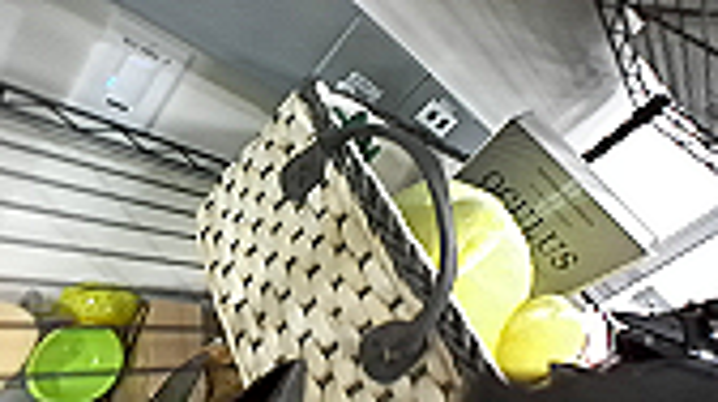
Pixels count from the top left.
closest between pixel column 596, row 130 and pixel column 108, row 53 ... pixel column 108, row 53
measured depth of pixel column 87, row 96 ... 40.5cm
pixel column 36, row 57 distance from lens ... 36.7cm
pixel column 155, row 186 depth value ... 53.1cm
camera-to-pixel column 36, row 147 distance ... 44.0cm
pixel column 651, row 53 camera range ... 54.5cm
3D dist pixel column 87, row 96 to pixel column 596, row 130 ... 89.4cm
